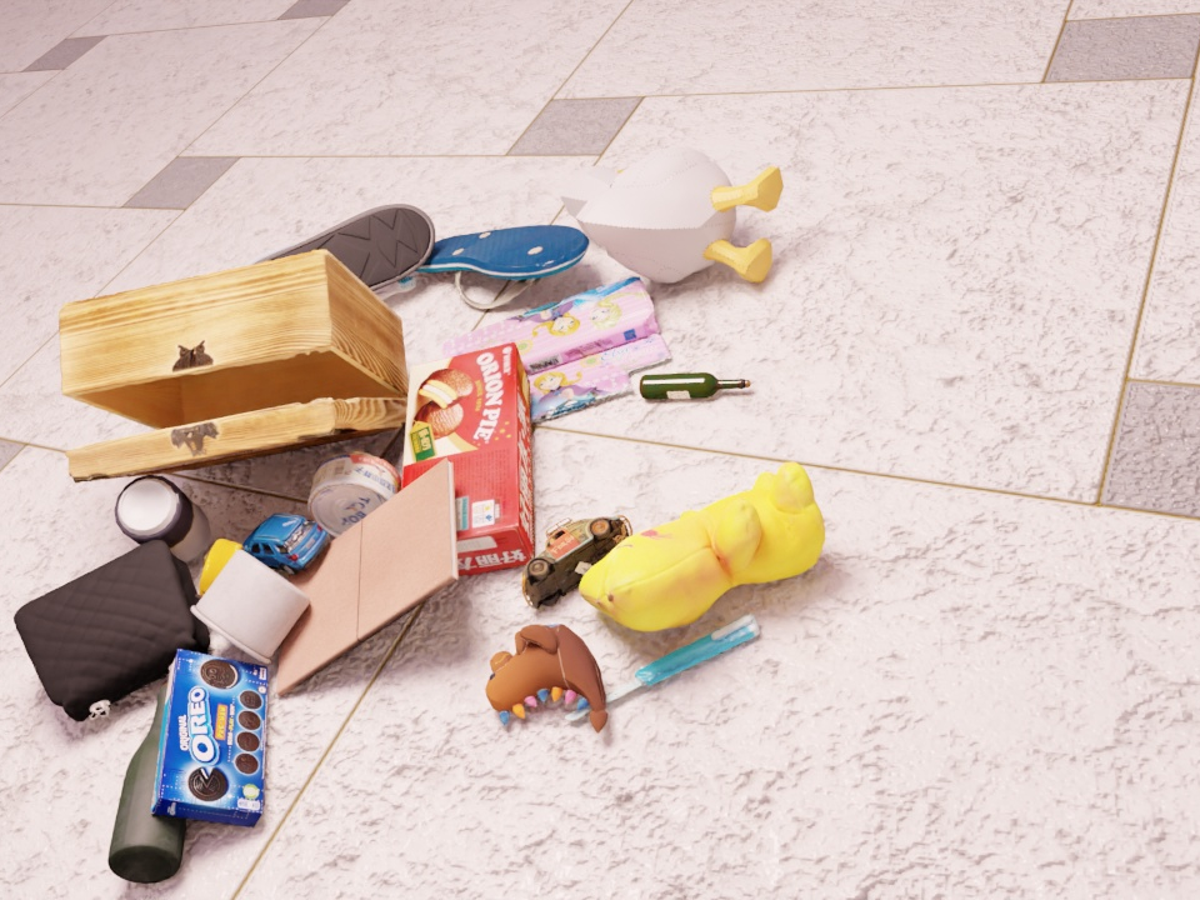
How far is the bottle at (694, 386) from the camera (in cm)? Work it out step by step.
Opposite edges: (638, 388), (750, 384)
True size ≈ 10.8 cm
Size in pixels = √((750 - 638)² + (388 - 384)²) = 112 px
Focal length ≈ 1150 px
Distance = focal length × true size / size in pixels = 1150 × 10.8 / 112 = 110.9 cm
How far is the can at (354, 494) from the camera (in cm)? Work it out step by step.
Opposite edges: (312, 517), (386, 461)
True size ≈ 8.9 cm
Size in pixels = √((386 - 312)² + (517 - 461)²) = 93 px
Distance = focal length × true size / size in pixels = 1150 × 8.9 / 93 = 110.1 cm
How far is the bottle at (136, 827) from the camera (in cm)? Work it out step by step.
Opposite edges: (165, 687), (127, 880)
True size ≈ 16.2 cm
Size in pixels = √((165 - 127)² + (880 - 687)²) = 197 px
Distance = focal length × true size / size in pixels = 1150 × 16.2 / 197 = 94.6 cm
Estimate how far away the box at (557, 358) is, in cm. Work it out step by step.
Opposite edges: (446, 355), (646, 289)
True size ≈ 22.0 cm
Size in pixels = √((646 - 446)² + (355 - 289)²) = 211 px
Distance = focal length × true size / size in pixels = 1150 × 22.0 / 211 = 119.9 cm
